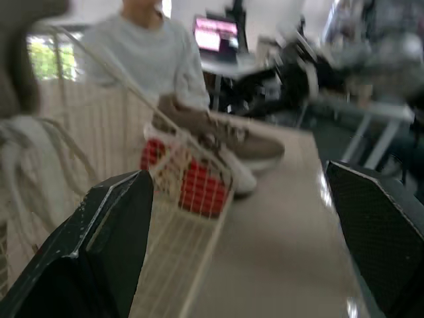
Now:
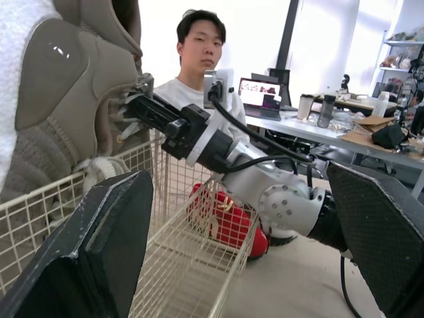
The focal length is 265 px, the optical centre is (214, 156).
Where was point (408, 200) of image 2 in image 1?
on the gripper
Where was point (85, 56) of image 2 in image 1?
out of view
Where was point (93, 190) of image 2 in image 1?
on the gripper
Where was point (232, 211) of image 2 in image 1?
[194, 172]
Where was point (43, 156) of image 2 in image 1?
out of view
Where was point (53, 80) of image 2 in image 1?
out of view
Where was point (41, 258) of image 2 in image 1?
on the gripper
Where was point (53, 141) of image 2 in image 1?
out of view
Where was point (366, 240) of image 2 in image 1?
on the gripper
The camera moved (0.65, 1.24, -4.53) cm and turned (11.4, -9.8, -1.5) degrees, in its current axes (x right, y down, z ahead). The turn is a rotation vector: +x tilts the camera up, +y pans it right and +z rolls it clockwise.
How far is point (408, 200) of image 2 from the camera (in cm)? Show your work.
Same point in image 1: it moves with the camera, so can't triangulate
Estimated depth ≈ 6.7 cm
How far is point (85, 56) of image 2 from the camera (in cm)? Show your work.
Same point in image 1: out of view, so can't triangulate
Estimated depth ≈ 18.7 cm
